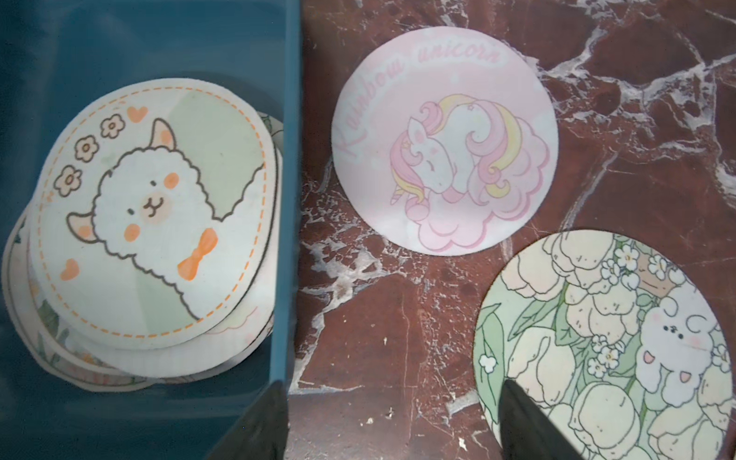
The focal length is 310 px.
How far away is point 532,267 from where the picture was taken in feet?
0.749

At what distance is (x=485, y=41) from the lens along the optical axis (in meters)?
0.254

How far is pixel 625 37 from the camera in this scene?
24.8 cm

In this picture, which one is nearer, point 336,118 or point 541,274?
point 541,274

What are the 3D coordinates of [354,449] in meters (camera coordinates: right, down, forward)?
(-0.008, 0.141, 0.224)

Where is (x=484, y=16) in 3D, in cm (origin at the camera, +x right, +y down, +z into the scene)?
(10.2, -17.3, 25.9)

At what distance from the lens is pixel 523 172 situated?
0.782ft

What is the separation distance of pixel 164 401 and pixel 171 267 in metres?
0.088

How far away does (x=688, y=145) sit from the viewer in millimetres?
233

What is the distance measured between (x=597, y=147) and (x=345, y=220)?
210mm

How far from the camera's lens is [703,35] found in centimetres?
24.3

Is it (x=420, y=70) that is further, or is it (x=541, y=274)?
(x=420, y=70)

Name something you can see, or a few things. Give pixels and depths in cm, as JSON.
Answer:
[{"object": "tulip coaster", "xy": [600, 353], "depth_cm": 21.7}, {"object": "unicorn coaster", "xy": [445, 141], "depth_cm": 24.6}]

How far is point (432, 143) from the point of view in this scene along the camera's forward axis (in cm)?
24.7

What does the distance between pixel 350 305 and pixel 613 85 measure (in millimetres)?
273

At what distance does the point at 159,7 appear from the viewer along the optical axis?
0.272 m

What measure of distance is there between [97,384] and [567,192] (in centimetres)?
36.7
